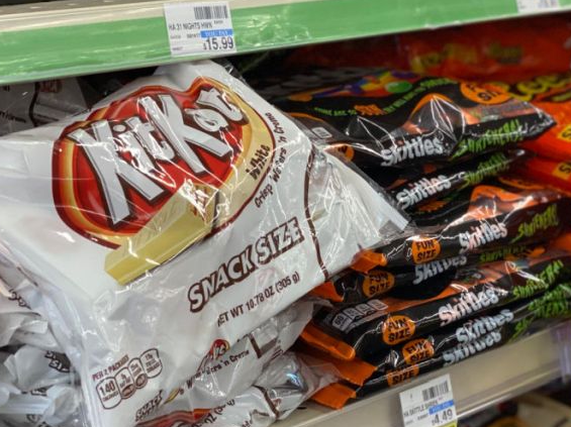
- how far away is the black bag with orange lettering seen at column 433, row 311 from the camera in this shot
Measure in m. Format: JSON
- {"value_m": 1.028}
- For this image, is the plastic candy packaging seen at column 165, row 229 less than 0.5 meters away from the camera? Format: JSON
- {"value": false}
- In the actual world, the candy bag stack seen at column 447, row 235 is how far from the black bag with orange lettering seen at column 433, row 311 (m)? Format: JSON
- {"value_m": 0.054}
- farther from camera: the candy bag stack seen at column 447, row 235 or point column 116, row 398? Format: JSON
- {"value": "candy bag stack seen at column 447, row 235"}
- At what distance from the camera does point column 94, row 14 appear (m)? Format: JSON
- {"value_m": 0.906}
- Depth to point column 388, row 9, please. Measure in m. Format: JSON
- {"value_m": 1.027}
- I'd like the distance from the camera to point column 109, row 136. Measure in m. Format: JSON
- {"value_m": 0.902}
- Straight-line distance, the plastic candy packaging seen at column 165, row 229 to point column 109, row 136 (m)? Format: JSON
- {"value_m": 0.068}
